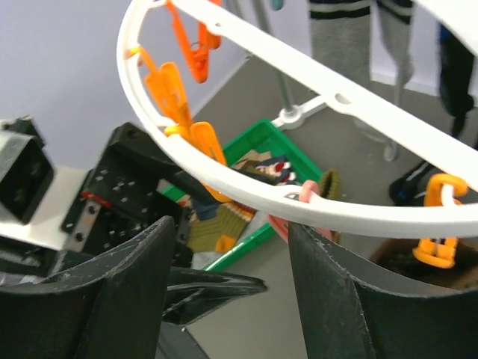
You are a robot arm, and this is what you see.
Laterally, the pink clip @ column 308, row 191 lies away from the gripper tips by 3.6 centimeters to the right.
